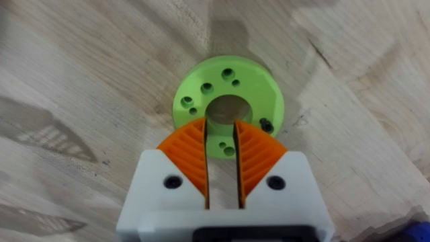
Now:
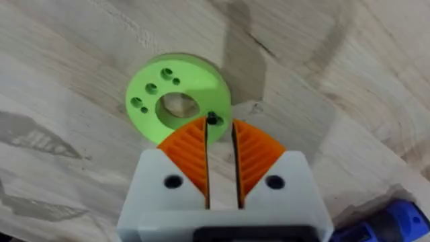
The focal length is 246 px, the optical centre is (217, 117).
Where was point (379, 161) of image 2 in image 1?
[407, 182]
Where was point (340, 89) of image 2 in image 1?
[386, 107]
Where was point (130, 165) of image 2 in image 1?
hidden
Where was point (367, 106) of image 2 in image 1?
[407, 126]
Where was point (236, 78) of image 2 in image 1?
[289, 87]
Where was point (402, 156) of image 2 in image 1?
[427, 178]
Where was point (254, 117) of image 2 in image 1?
[298, 129]
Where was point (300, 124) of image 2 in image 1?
[341, 139]
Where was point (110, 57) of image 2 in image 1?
[162, 52]
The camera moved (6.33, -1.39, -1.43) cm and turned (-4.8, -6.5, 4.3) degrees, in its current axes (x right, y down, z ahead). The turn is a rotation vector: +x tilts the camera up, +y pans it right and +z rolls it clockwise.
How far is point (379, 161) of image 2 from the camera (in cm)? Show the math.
In image 1: (407, 182)
Lens distortion: small
With the camera's turn undone = (407, 182) rotated by (4.8, 6.5, -4.3) degrees = (456, 149)
Disparity in x = 456 − 379 = 77 px
Pixels from centre = 456 − 217 = 239 px
Depth = (focal length × move right − pixels from centre × move ahead) ÷ disparity = (246 × 6.33 − 239 × (-1.43)) ÷ 77 = (1557.18 − (-341.77)) ÷ 77 = 1898.95 ÷ 77 = 24.7 cm
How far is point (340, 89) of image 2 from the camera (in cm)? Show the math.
In image 1: (386, 107)
Lens distortion: small
With the camera's turn undone = (386, 107) rotated by (4.8, 6.5, -4.3) degrees = (430, 69)
Disparity in x = 430 − 340 = 90 px
Pixels from centre = 430 − 217 = 213 px
Depth = (focal length × move right − pixels from centre × move ahead) ÷ disparity = (246 × 6.33 − 213 × (-1.43)) ÷ 90 = (1557.18 − (-304.59)) ÷ 90 = 1861.77 ÷ 90 = 20.7 cm
